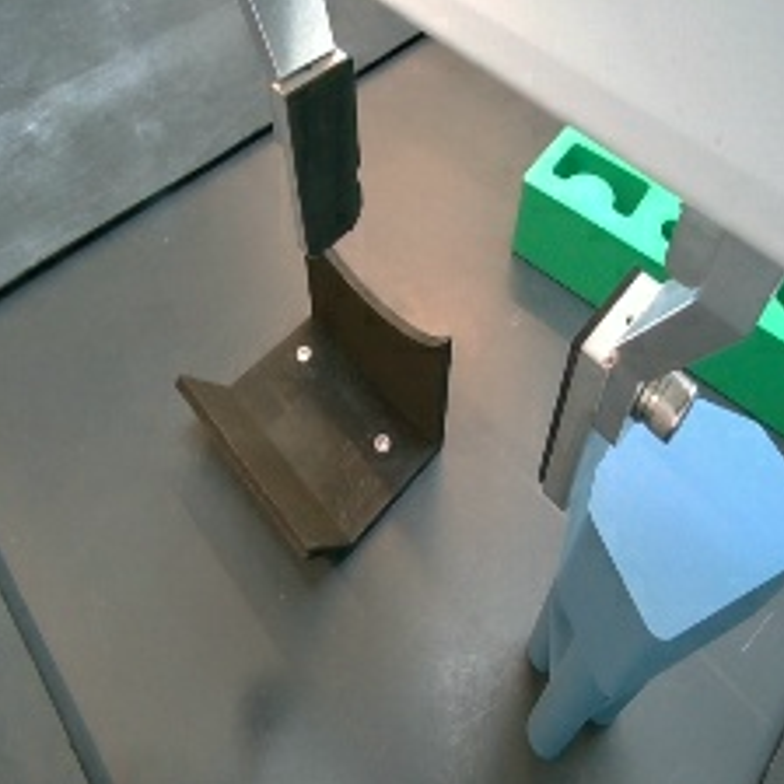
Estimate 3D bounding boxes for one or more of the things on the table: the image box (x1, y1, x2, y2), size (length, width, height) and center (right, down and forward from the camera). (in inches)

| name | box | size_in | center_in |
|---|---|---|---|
| black curved bracket | [178, 252, 452, 556] | [4.6, 4.1, 2.4] | [-1.8, 0.4, 12.6] |

